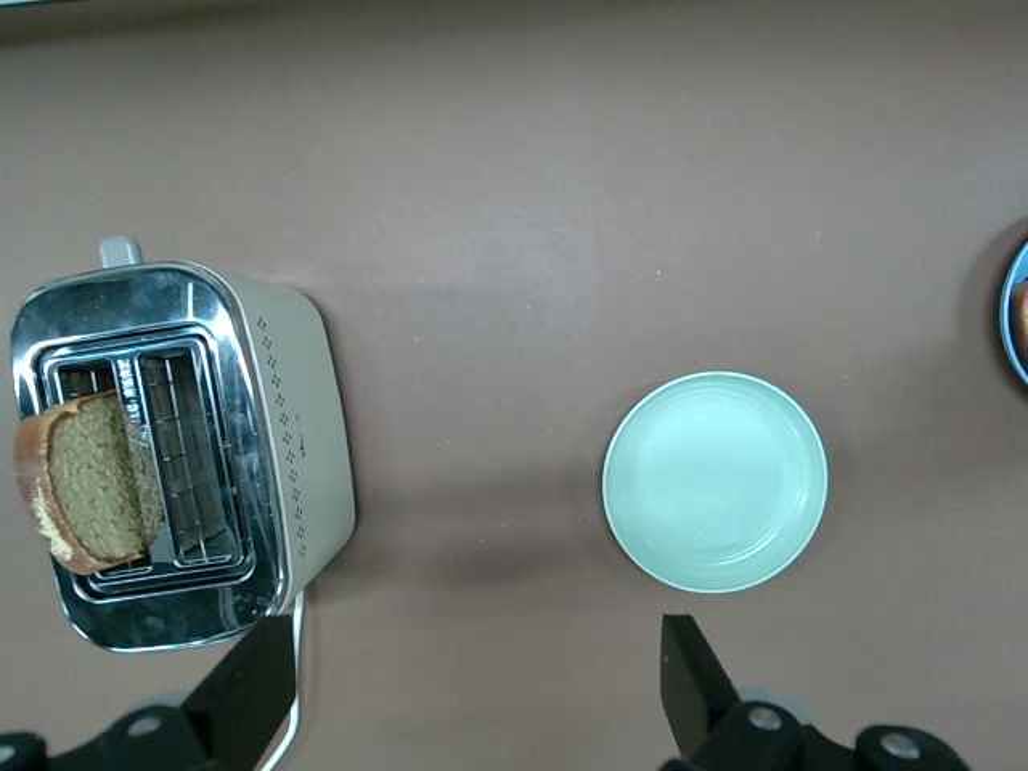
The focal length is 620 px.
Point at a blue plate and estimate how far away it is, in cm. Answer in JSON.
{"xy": [715, 469], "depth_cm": 56.3}
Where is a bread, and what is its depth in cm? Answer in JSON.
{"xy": [76, 469], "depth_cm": 36.0}
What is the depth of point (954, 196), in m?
0.548
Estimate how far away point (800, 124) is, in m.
0.546
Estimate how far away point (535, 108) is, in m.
0.548
